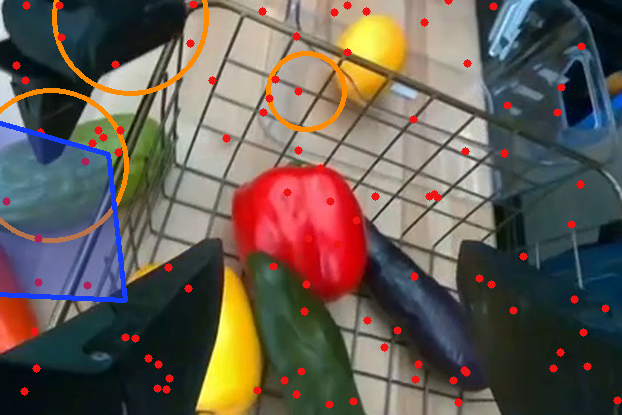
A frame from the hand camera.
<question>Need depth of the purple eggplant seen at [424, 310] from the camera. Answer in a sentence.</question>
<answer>The depth of the purple eggplant seen at [424, 310] is 322 mm.</answer>
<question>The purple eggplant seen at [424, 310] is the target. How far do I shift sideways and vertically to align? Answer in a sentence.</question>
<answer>In the plane normal to the approach direction, the tool must move to align with the purple eggplant seen at [424, 310] by 73 mm to the right and 136 mm down.</answer>
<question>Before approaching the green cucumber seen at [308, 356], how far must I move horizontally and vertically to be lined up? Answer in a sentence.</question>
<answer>Centering the claw on the green cucumber seen at [308, 356] means moving it 5 mm to the left and 104 mm down.</answer>
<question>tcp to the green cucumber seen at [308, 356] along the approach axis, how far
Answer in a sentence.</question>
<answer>The green cucumber seen at [308, 356] lies ahead of the gripper tips, along the gripper axis, by 95 mm.</answer>
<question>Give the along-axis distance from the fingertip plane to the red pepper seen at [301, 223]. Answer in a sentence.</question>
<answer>The red pepper seen at [301, 223] lies ahead of the gripper tips, along the gripper axis, by 147 mm.</answer>
